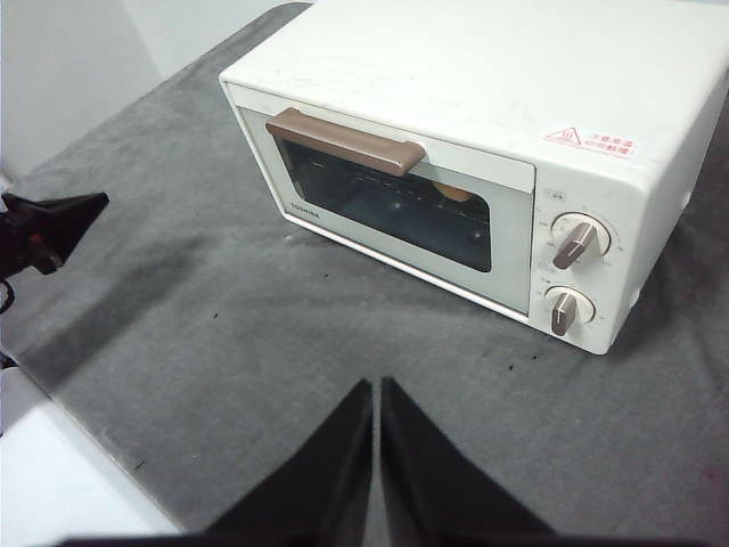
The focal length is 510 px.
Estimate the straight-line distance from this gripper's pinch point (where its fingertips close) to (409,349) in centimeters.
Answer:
35.0

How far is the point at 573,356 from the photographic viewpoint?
1.430ft

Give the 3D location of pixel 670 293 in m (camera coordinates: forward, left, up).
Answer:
(0.456, -0.262, -0.019)

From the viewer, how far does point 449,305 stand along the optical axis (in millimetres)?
492

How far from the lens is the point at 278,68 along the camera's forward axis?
43.2cm

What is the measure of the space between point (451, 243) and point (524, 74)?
14.0 cm

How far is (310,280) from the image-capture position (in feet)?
1.79

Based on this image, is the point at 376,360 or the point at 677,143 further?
the point at 376,360

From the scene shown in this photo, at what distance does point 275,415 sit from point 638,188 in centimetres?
33.5

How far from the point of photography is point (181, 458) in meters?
0.44

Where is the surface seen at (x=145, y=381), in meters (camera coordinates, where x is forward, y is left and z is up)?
(0.503, 0.222, -0.106)

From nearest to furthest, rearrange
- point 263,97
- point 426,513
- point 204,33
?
point 426,513, point 263,97, point 204,33

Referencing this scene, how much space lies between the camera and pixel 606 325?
371mm

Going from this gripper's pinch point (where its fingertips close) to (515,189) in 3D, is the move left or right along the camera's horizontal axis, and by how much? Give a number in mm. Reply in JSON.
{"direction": "right", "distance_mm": 91}

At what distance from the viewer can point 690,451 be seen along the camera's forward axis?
0.37 meters

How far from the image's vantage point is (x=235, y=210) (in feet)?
2.12

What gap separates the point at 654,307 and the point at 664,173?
20.5cm

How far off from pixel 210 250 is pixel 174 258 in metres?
0.04

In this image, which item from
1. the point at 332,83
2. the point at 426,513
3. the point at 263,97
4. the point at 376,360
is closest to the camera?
the point at 426,513

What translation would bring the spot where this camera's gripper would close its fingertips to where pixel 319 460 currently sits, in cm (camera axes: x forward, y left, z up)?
(-3.9, 1.0, -0.1)

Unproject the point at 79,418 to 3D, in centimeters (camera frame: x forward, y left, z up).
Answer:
(48.8, 27.8, -13.9)

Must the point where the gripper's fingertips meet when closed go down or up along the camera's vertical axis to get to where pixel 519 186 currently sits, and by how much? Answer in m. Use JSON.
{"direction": "up", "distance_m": 0.084}

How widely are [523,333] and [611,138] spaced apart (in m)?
0.21

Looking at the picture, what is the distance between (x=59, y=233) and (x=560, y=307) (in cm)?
45.6

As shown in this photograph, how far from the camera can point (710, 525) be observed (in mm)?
340

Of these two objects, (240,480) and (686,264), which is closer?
(240,480)

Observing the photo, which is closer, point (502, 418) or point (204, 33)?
point (502, 418)
